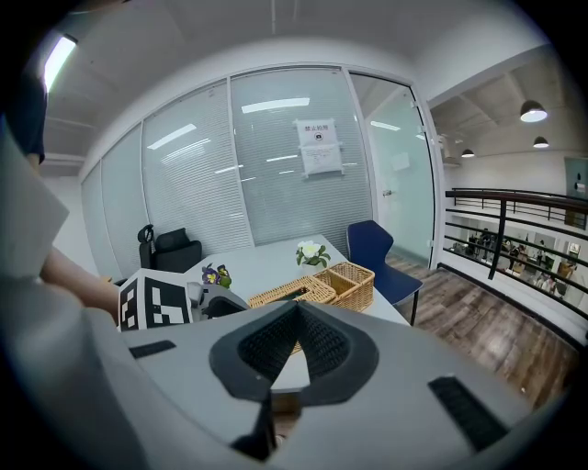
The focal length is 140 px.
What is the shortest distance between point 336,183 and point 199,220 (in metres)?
1.23

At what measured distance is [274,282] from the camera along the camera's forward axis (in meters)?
0.54

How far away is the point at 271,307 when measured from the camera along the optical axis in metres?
0.10

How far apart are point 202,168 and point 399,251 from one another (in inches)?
111.72

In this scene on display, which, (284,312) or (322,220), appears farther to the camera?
(322,220)

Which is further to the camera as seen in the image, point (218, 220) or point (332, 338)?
point (218, 220)

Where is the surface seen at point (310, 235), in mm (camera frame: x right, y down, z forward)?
(115, 16, 1160)

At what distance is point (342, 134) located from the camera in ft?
3.35

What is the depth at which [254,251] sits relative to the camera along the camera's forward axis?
1001 millimetres

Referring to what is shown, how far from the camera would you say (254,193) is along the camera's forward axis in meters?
1.07

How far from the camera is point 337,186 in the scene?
1.11 metres

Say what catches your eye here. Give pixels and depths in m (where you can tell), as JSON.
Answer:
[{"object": "glass wall", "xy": [267, 175]}, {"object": "paper notice", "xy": [319, 148], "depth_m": 1.026}]

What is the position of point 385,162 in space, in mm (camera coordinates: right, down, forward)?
(1397, -1138, 1846)

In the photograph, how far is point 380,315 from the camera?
0.28m

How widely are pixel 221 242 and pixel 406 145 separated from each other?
8.081ft

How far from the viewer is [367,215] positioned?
117.8cm

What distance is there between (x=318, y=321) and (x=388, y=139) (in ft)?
8.29
